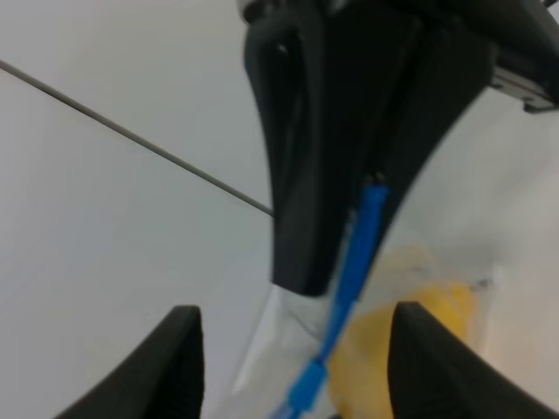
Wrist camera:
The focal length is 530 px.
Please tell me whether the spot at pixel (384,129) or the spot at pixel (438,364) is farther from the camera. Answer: From the camera's viewpoint, the farther of the spot at pixel (384,129) and the spot at pixel (438,364) is the spot at pixel (384,129).
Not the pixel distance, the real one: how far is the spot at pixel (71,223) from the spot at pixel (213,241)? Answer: The spot at pixel (71,223) and the spot at pixel (213,241) sit about 10.3 centimeters from each other.
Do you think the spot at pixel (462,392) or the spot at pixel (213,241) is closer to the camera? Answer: Out of the spot at pixel (462,392) and the spot at pixel (213,241), closest to the camera is the spot at pixel (462,392).
